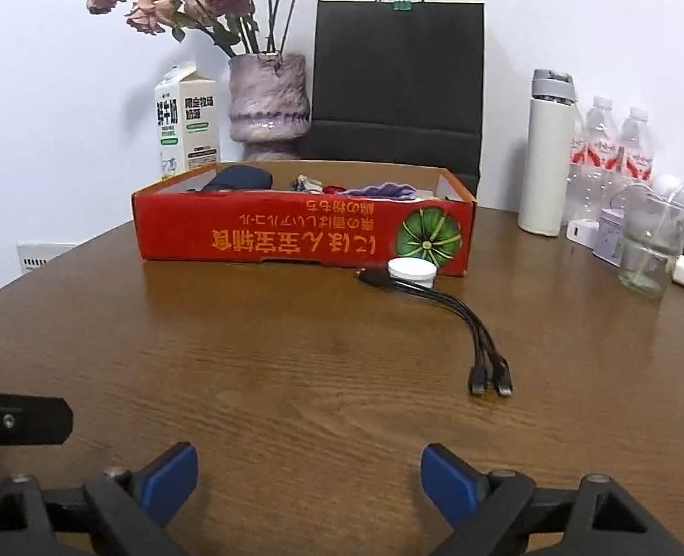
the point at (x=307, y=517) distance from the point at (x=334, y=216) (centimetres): 27
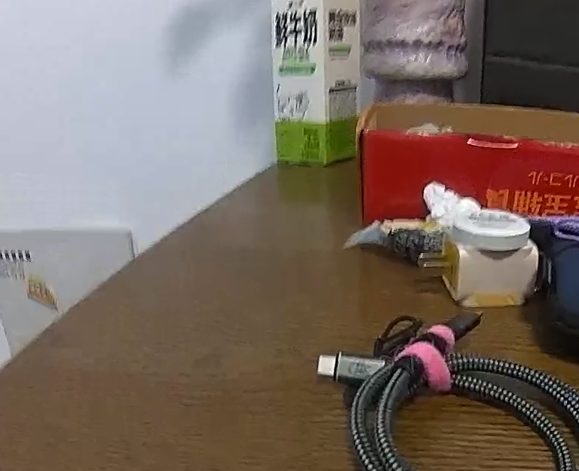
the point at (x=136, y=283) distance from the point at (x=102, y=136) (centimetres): 68
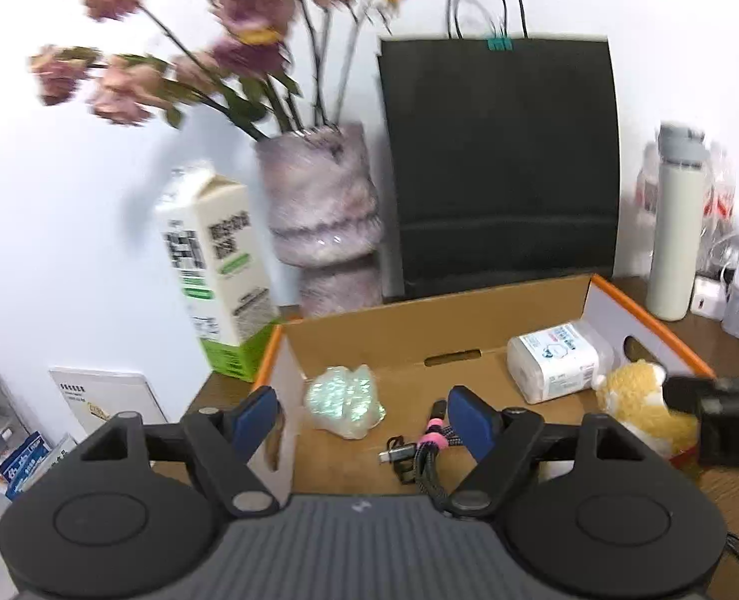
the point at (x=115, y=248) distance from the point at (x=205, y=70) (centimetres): 42
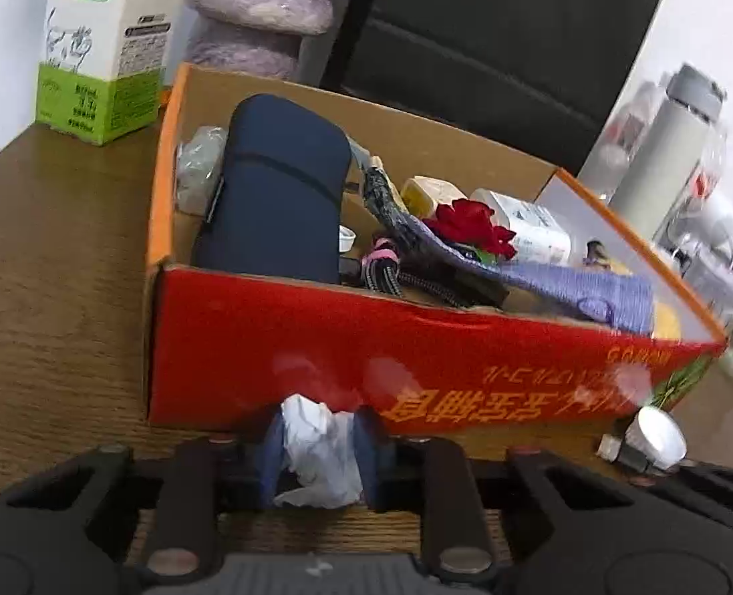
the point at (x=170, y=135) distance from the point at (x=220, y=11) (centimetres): 22
